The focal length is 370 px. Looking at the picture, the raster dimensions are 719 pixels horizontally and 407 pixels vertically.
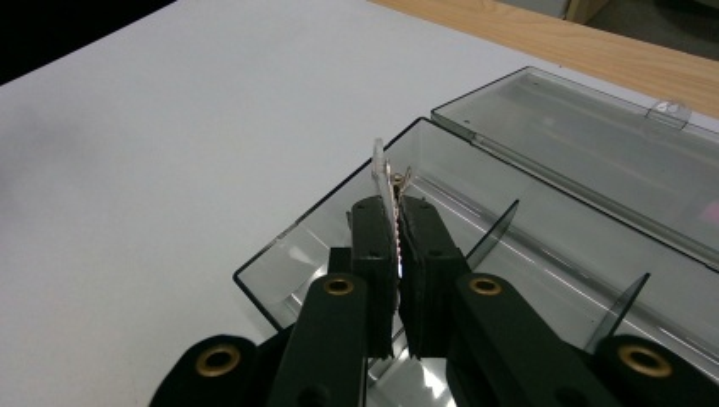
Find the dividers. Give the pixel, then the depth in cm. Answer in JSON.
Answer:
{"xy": [496, 229], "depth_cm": 17.3}

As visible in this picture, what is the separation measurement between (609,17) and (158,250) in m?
1.67

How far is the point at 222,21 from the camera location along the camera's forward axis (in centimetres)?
38.6

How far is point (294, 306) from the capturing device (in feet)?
0.60

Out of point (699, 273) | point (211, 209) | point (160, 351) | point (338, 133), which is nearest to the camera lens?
point (699, 273)

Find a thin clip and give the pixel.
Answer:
(385, 180)

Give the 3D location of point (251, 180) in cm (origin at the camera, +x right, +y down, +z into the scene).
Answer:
(-7.0, -1.5, 24.3)

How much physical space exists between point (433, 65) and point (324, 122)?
10.1 centimetres

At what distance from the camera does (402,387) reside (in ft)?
0.52

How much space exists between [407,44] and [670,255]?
0.24 m

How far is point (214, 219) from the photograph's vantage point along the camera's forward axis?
0.23m

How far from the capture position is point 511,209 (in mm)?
175

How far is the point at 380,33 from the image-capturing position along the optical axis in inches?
13.04

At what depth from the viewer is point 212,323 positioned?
0.19m

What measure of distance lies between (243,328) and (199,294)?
3.5 cm

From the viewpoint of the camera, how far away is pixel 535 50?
321 millimetres

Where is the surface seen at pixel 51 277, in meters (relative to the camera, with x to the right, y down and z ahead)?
(-0.183, 0.044, 0.217)

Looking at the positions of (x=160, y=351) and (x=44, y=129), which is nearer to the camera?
(x=160, y=351)
